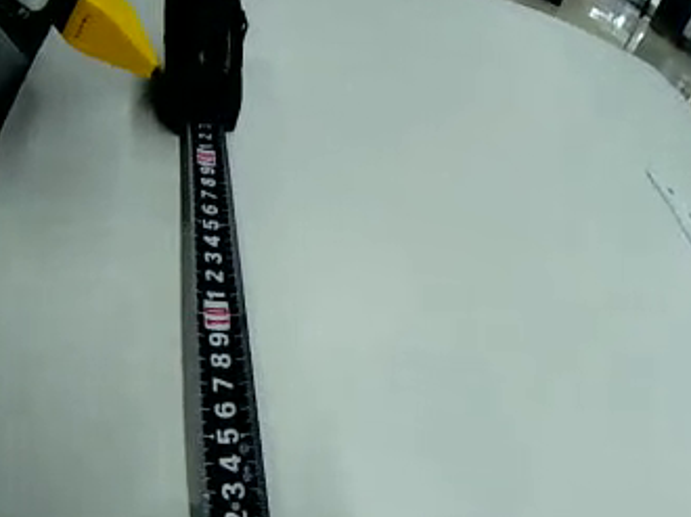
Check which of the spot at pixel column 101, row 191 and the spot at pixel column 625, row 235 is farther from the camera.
The spot at pixel column 625, row 235.
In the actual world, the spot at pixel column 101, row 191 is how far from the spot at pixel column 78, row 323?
Approximately 8.2 centimetres.
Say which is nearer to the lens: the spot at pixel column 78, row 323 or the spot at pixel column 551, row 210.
The spot at pixel column 78, row 323.
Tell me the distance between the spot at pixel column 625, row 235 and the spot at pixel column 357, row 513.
Approximately 29.9 centimetres.
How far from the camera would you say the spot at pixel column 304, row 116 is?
Approximately 28.4 centimetres.
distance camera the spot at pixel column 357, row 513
Approximately 14.9 centimetres.
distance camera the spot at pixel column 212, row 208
Approximately 20.9 centimetres.
